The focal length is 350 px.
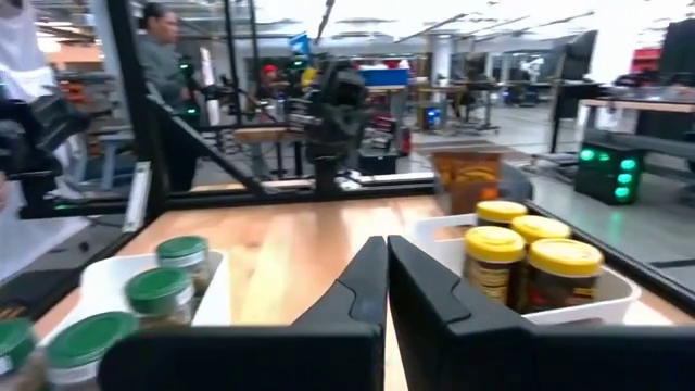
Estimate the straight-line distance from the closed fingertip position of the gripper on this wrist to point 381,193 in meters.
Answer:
0.674

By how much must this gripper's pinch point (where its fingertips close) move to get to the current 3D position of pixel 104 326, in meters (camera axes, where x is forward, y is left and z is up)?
(0.104, 0.159, -0.062)

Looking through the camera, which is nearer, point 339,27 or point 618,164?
point 618,164

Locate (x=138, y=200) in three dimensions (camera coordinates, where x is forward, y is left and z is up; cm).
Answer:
(69.0, 41.2, -1.0)

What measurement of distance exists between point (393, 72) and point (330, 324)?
2866mm

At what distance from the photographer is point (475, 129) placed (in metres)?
4.821

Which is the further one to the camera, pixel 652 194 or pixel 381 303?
pixel 652 194

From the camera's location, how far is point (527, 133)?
185.35 inches

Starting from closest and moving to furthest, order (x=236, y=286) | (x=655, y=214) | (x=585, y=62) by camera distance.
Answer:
(x=236, y=286) → (x=655, y=214) → (x=585, y=62)

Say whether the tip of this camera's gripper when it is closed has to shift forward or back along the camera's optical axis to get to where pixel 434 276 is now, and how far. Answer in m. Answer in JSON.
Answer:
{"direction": "back", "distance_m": 0.032}

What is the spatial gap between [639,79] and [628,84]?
0.092 m

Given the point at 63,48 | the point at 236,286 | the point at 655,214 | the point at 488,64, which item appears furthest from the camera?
the point at 488,64

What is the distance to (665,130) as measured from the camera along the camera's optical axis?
3.125 metres

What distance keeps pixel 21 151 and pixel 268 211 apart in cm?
54.0

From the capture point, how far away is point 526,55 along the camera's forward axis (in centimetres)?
457.5

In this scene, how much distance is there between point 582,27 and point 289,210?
187.17 inches

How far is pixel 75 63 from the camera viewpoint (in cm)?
364.6

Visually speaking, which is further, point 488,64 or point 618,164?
point 488,64

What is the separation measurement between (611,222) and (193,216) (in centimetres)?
331.8

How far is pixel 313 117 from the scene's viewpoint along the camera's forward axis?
565 mm

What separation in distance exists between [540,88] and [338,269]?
17.302 feet

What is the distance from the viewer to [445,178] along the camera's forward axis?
63.7cm

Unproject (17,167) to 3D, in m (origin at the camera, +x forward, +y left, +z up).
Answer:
(0.738, 0.697, 0.058)

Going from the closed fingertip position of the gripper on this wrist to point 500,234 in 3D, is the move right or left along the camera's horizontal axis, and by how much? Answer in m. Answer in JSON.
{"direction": "right", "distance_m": 0.124}

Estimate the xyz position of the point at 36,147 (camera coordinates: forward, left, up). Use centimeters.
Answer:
(73.4, 65.5, 10.1)

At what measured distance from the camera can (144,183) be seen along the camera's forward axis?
716 mm

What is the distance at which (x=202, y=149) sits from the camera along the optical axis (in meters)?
0.758
